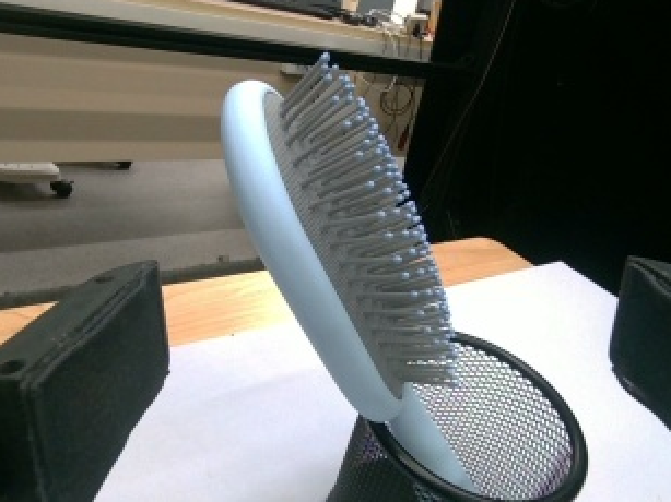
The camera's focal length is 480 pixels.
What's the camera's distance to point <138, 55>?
around 45 in

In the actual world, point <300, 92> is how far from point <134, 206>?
around 68 in

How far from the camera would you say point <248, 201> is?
around 4 in

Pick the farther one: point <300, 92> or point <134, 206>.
point <134, 206>

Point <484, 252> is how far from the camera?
around 22 in

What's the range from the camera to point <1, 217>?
around 58 in

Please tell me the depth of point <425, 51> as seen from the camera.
around 60 in

